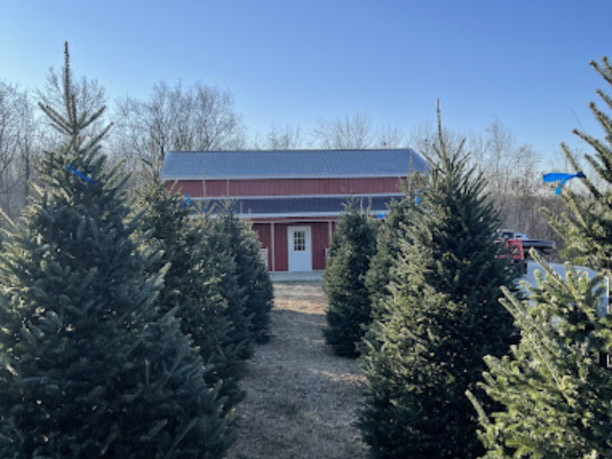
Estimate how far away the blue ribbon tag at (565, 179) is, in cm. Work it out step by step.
Opposite edges: (542, 177), (585, 176)
Physical size: about 29.5 cm
Apparent size = sqrt((585 - 542)^2 + (177 - 176)^2) = 43 px
Focal length: about 420 px
Depth = focal length * physical size / apparent size = 420 * 29.5 / 43 = 288.1 cm
